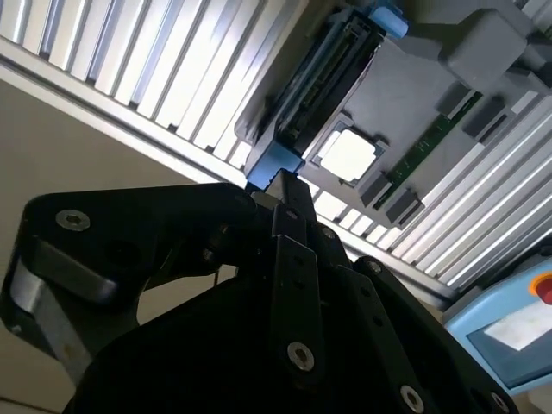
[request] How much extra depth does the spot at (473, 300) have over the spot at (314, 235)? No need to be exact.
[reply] approx. 277 mm
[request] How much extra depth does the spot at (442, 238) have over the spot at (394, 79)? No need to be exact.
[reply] approx. 97 mm
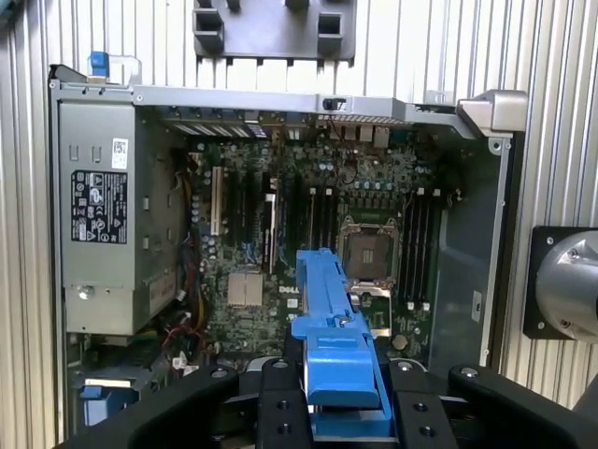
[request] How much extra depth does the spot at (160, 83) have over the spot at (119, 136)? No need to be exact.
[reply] approx. 155 mm
